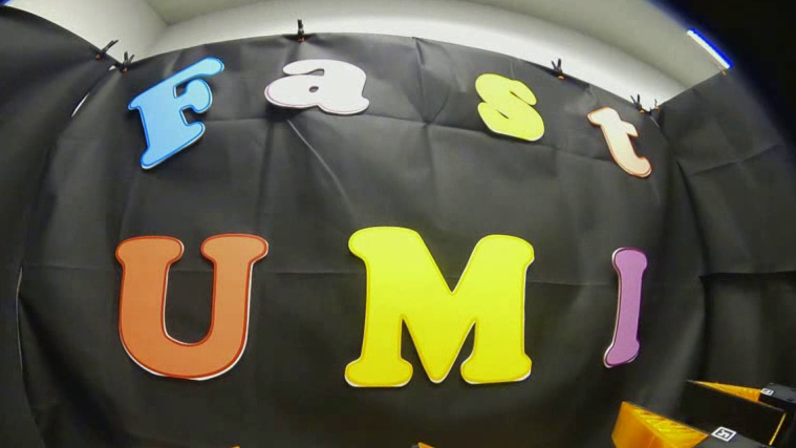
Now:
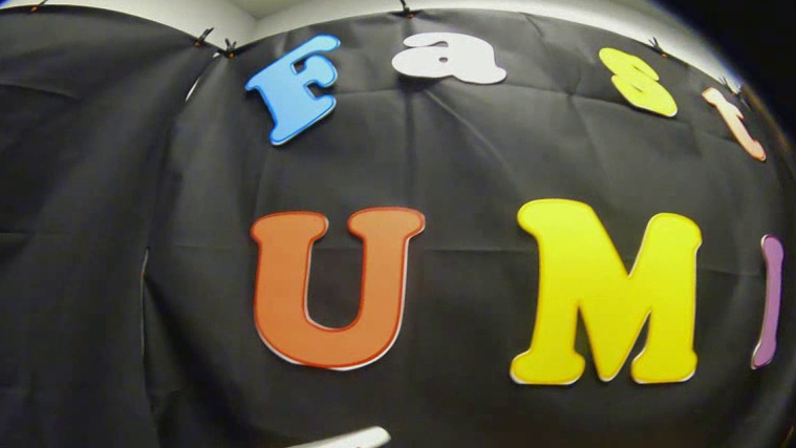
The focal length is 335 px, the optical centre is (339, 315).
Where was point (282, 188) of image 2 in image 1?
[146, 212]
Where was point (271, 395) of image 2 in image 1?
[139, 406]
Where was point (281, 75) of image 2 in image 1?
[162, 97]
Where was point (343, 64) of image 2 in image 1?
[221, 89]
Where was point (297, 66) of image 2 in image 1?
[178, 89]
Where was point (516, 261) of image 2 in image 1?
[347, 282]
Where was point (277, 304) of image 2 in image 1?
[139, 322]
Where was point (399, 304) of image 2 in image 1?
[245, 321]
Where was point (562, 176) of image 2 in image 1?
[397, 204]
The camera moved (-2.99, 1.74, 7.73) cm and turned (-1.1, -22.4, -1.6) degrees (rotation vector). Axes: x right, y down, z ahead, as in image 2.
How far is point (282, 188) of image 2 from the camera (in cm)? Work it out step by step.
Same point in image 1: (146, 212)
Lens distortion: too large to triangulate
Estimated depth ≈ 57.6 cm
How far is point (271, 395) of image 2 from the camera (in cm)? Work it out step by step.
Same point in image 1: (139, 406)
Lens distortion: too large to triangulate
Estimated depth ≈ 56.9 cm
